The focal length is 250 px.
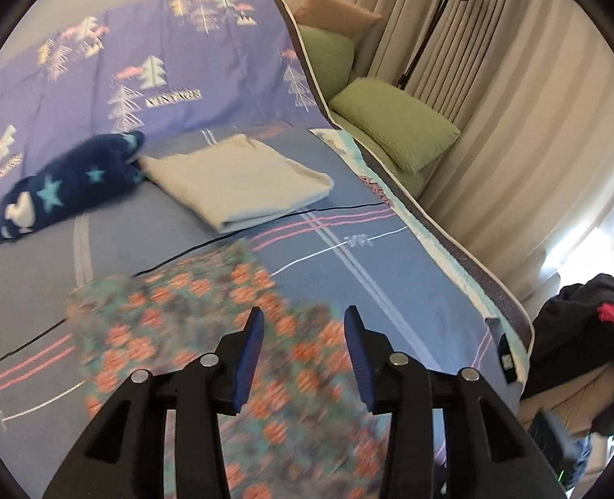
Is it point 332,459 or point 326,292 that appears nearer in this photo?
point 332,459

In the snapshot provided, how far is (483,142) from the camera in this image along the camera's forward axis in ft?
2.496

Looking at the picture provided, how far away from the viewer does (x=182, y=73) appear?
554 millimetres

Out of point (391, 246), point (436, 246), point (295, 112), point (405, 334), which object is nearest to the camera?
point (405, 334)

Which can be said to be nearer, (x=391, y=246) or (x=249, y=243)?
(x=249, y=243)

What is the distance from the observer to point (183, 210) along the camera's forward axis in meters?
0.291

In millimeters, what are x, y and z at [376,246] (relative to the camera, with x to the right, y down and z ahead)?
(114, -5, 393)

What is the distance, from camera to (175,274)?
0.222 meters

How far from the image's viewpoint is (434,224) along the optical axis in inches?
25.18

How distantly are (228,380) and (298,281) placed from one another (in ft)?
0.680

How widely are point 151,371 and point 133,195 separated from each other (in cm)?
27.4

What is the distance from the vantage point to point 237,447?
0.434 ft

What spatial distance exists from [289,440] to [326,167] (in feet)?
1.619

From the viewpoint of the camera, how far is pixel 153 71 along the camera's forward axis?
0.501 m

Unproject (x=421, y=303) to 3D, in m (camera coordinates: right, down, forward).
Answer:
(0.172, 0.081, 0.336)

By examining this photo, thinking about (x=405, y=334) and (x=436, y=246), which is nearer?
(x=405, y=334)

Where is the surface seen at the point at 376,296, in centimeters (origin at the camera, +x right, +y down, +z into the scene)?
(8.9, 6.0, 30.1)

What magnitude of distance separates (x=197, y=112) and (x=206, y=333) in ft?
2.081

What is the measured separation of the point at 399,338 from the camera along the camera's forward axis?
268 millimetres

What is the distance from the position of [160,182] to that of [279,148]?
11.25 inches

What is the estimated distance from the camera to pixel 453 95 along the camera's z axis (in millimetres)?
749

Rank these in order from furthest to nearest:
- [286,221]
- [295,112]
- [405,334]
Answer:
[295,112] > [286,221] > [405,334]

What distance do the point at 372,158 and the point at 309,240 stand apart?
54.6cm
